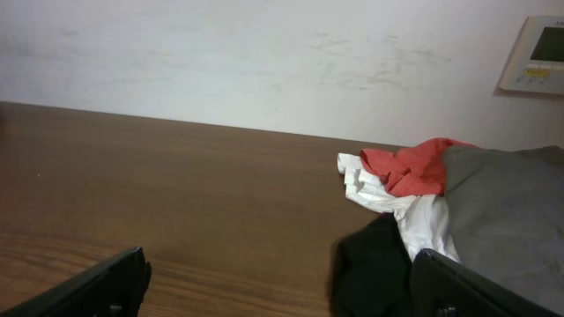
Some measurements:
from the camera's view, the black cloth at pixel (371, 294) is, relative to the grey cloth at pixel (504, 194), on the left.
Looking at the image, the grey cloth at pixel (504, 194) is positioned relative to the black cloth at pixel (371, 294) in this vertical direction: up.
